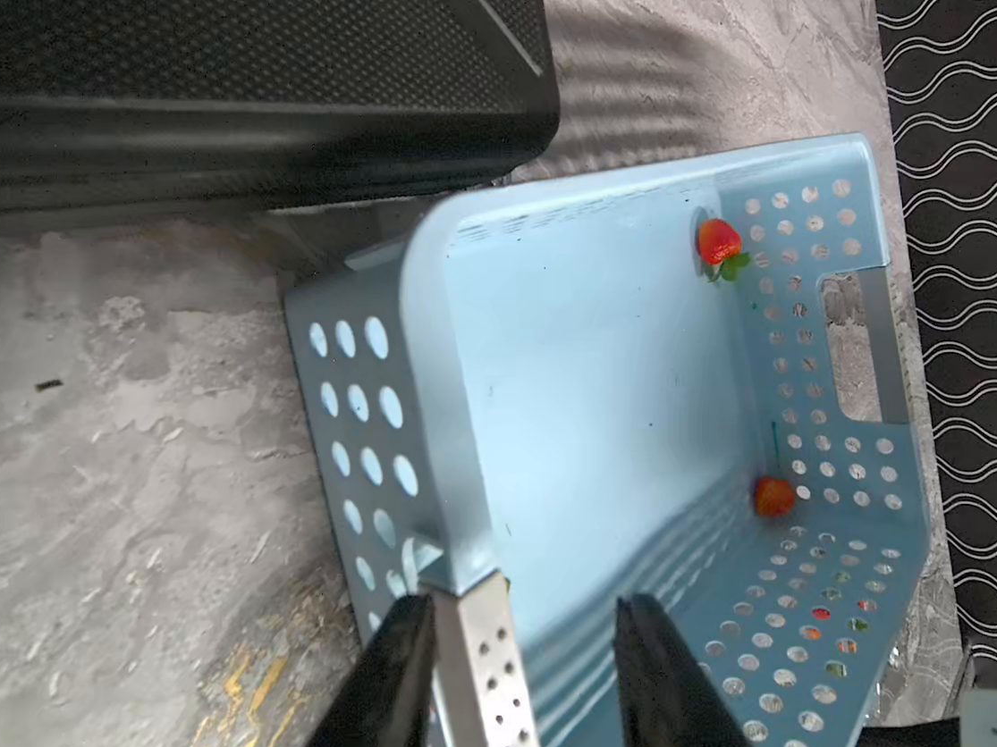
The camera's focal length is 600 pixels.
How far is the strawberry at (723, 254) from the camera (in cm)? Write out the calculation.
True size ≈ 3.5 cm
Opposite edges: (708, 220), (735, 278)
Size in the image = √((735 - 708)² + (278 - 220)²) = 64 px
Depth = focal length · true size / size in the image = 600 · 3.5 / 64 = 32.8 cm
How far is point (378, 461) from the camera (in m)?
0.14
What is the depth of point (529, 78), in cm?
16.0
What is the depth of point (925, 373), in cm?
72.2
